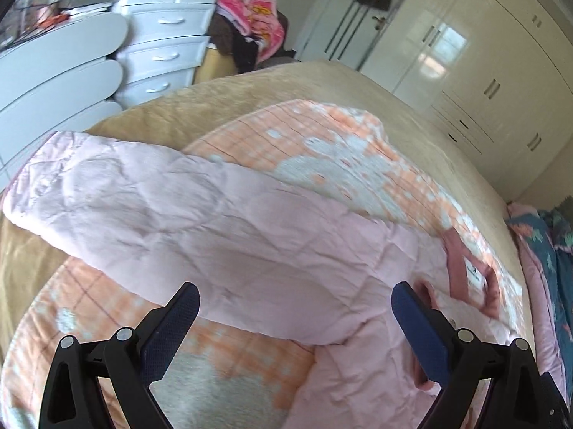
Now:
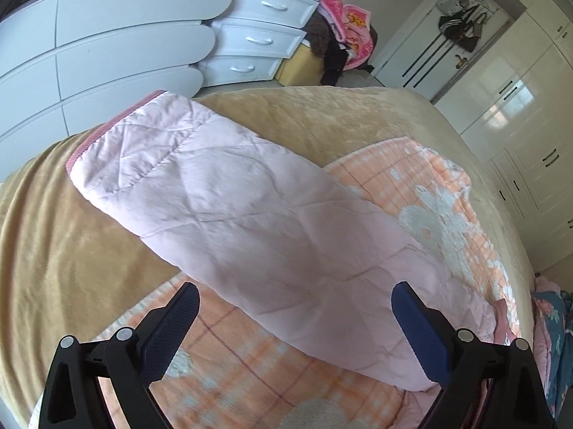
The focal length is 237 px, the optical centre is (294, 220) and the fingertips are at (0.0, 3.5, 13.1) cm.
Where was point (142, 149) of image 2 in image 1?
[42, 178]
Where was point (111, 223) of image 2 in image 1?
[31, 236]
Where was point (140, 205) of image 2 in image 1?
[37, 213]
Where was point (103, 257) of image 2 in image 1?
[27, 259]
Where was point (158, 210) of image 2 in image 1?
[46, 212]
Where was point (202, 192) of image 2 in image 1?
[71, 193]
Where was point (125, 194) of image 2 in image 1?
[31, 209]
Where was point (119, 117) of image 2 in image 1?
[27, 161]
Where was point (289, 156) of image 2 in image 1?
[140, 147]
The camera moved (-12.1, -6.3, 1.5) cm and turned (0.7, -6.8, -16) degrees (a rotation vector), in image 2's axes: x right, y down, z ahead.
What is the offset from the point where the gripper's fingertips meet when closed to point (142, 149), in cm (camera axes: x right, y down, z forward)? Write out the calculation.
Same point in image 1: (42, 178)
Lens distortion: too large to triangulate
Depth ≈ 16.9 cm
Right of the camera ≈ -13.3 cm
Down from the camera ≈ -6.2 cm
From the fingertips = (right, down, depth) - fingertips = (-13.3, -6.2, 16.9) - (0.0, 3.5, 13.1) = (-13.3, -9.7, 3.8) cm
Between the fingers? no
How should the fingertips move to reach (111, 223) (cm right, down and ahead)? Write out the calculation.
Same point in image 1: (31, 236)
Lens distortion: too large to triangulate
Depth ≈ 15.5 cm
Right of the camera ≈ -15.3 cm
Down from the camera ≈ 0.2 cm
From the fingertips = (right, down, depth) - fingertips = (-15.3, 0.2, 15.5) - (0.0, 3.5, 13.1) = (-15.3, -3.3, 2.4) cm
Between the fingers? no
